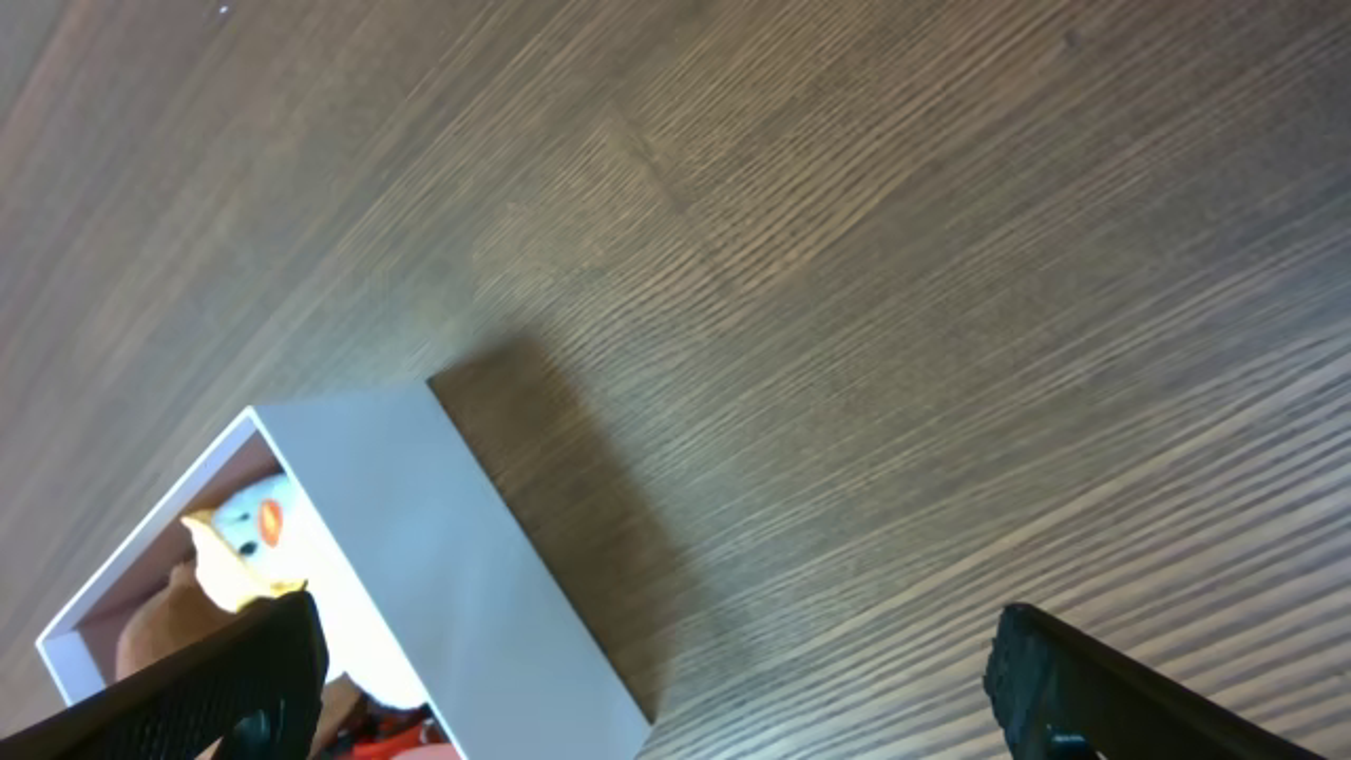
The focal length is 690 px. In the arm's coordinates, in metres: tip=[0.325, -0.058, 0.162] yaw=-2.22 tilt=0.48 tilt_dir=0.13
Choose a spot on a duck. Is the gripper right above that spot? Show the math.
Duck: at (250, 528)
Going straight down, the gripper lands at: (830, 430)
Offset right in the picture: about -0.221 m
Offset up in the picture: about -0.045 m
Picture right, in the arm's axes = (cos(yaw), sin(yaw)) = (cos(-2.22), sin(-2.22)) = (-0.605, -0.797)
Picture up, in the arm's axes = (-sin(yaw), cos(yaw)) = (0.797, -0.605)
Move = offset right * picture right + offset up * picture up = -0.221 * (-0.605, -0.797) + (-0.045) * (0.797, -0.605) = (0.098, 0.203) m
New position = tip + move = (0.325, -0.058) + (0.098, 0.203) = (0.423, 0.145) m
Length of the move = sqrt(0.098^2 + 0.203^2) = 0.225 m
Lined up (within 0.02 m)? 0.225 >= 0.02, so no
